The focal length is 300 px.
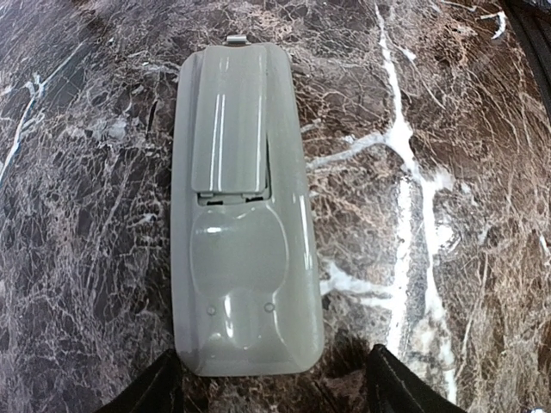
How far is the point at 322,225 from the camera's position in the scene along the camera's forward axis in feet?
0.363

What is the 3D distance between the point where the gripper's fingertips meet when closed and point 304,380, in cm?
1.4

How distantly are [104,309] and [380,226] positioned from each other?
0.117 meters

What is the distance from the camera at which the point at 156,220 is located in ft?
0.377

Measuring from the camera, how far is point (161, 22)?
0.151 meters

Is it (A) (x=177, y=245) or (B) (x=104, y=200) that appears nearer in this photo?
(A) (x=177, y=245)

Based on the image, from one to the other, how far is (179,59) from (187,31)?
0.024 metres

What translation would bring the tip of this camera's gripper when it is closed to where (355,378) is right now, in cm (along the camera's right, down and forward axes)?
(3.0, 0.9, 0.1)

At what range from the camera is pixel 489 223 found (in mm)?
106

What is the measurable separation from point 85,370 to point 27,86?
189 mm

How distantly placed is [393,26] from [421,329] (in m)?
0.161

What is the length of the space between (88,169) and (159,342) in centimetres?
8.7

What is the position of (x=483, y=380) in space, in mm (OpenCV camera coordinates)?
(91, 73, 87)

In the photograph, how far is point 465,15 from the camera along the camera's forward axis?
14.5 centimetres

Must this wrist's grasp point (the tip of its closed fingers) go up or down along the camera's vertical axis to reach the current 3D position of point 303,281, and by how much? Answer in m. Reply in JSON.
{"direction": "up", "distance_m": 0.032}

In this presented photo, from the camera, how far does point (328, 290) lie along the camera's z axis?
0.340ft

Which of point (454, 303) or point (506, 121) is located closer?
point (454, 303)

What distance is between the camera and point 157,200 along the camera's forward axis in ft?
0.385

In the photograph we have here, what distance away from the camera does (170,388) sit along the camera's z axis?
67 millimetres

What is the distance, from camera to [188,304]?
0.085 metres

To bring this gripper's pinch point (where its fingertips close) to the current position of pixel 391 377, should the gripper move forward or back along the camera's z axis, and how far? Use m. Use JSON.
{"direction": "back", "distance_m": 0.024}

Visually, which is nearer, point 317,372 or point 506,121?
point 317,372

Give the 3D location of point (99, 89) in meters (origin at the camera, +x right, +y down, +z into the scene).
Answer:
(-0.095, -0.067, 0.139)

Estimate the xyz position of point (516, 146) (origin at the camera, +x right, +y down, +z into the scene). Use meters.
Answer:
(0.132, -0.032, 0.115)

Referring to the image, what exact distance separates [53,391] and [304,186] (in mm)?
147
